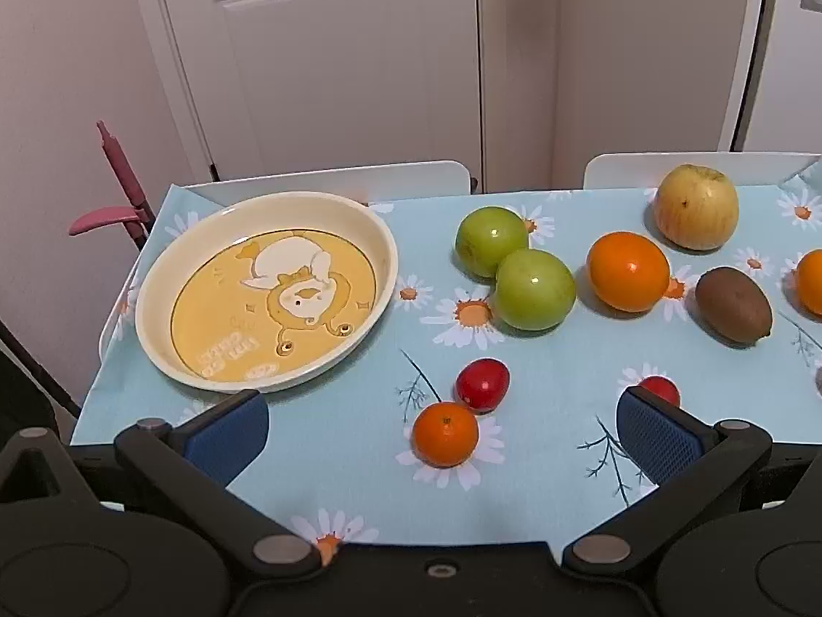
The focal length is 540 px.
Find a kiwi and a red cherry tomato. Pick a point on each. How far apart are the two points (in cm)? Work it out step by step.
Kiwi: at (733, 306), depth: about 33.4 cm
Red cherry tomato: at (483, 381), depth: about 31.6 cm
Offset across the image: about 18.0 cm
Depth offset = 33.4 - 31.6 = 1.8 cm
Straight-line distance = sqrt(offset across the image^2 + depth offset^2) = sqrt(18.0^2 + 1.8^2) = 18.1 cm
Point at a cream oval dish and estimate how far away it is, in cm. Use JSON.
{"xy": [269, 289], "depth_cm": 40.6}
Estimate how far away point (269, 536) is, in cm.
6.3
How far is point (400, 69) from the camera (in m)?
1.28
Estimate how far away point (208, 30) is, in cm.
115.9
